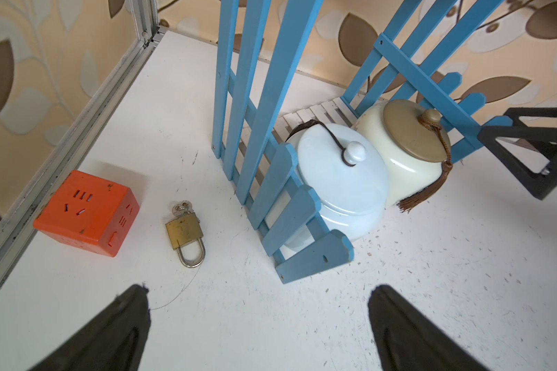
How far apart are the fingertips and the brass padlock (millimeters)? -> The fingertips are 205 millimetres from the brass padlock.
How far apart are the fingertips and the orange socket cube (millimeters)? -> The fingertips are 205 millimetres from the orange socket cube.
